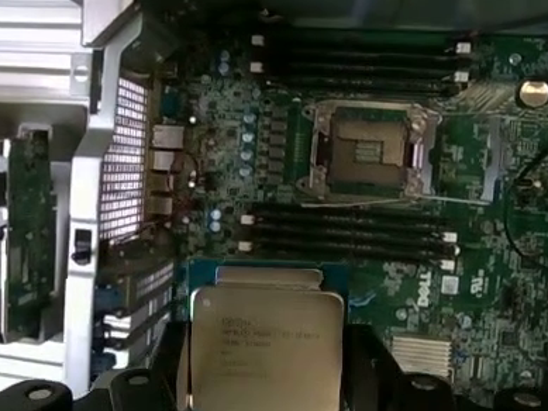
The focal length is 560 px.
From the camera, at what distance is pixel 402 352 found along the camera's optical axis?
0.429m

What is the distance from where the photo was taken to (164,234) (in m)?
0.438

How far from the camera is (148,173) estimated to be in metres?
0.414

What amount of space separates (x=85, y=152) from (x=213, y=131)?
0.157 meters

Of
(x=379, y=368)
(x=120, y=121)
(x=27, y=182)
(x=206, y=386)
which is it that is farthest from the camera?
(x=27, y=182)

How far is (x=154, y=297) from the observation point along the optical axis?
0.390 m

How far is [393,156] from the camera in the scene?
1.386 feet

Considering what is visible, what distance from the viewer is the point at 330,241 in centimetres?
43.3

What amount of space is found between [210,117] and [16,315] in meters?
0.216

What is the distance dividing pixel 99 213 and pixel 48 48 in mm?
243

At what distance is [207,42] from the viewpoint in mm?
435

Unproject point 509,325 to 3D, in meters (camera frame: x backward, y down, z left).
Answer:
(-0.427, 0.089, -0.173)

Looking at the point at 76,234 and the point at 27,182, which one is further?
the point at 27,182

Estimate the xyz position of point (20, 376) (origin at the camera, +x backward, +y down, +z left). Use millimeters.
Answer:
(-480, 154, 228)

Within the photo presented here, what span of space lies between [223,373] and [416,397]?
0.057m

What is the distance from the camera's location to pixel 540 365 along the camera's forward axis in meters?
0.426

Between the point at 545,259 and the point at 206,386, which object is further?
the point at 545,259
